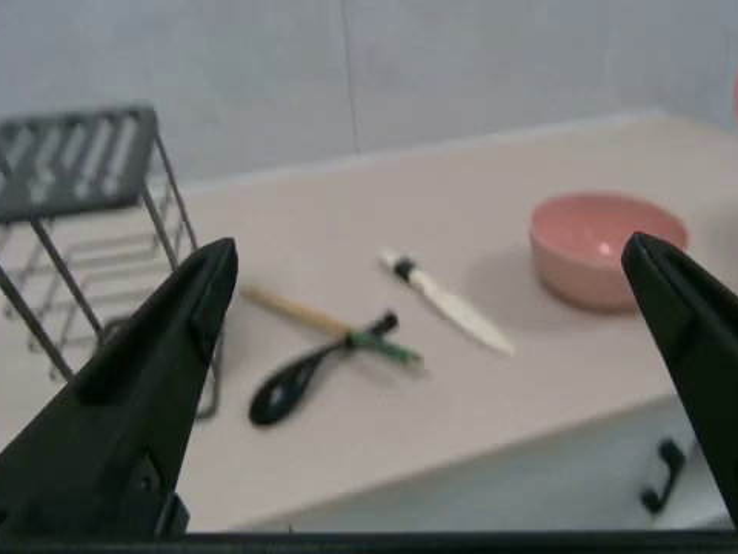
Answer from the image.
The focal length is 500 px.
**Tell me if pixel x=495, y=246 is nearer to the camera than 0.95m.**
yes

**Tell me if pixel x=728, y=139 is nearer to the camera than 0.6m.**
no

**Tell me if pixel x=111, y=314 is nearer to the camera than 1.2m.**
yes

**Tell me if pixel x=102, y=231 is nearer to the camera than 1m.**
yes

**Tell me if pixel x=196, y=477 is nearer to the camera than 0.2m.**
no

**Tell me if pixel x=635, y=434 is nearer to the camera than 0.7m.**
yes

